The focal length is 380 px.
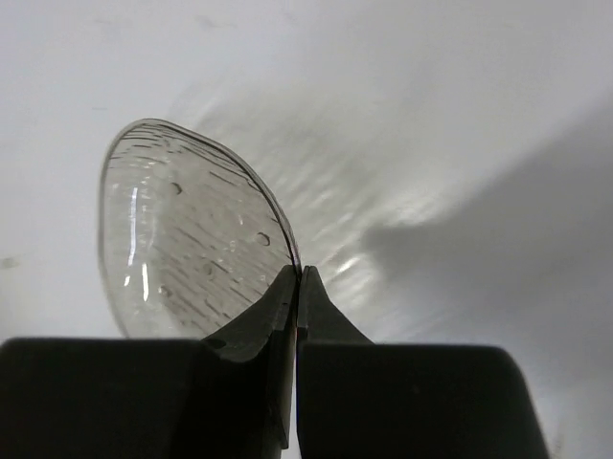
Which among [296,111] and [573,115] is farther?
[296,111]

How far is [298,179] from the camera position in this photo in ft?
0.618

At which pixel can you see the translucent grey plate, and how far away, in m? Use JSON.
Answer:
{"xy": [187, 239], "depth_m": 0.188}

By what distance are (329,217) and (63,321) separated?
0.930 feet

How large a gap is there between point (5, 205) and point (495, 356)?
1.468ft

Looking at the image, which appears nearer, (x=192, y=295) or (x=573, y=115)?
(x=573, y=115)

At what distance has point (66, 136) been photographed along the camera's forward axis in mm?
287

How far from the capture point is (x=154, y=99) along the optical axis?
0.765ft

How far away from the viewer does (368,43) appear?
0.162 meters

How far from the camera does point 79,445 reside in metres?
0.028

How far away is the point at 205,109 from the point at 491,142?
15.2cm

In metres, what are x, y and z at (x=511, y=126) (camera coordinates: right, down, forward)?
(0.074, -0.038, 0.140)

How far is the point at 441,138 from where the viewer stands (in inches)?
6.01

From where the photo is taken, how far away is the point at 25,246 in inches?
13.55

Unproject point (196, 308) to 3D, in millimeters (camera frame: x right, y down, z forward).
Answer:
(-60, 42, 192)

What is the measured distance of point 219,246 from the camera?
180 millimetres

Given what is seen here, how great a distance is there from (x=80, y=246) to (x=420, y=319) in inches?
10.57

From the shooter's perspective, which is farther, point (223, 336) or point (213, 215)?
point (213, 215)
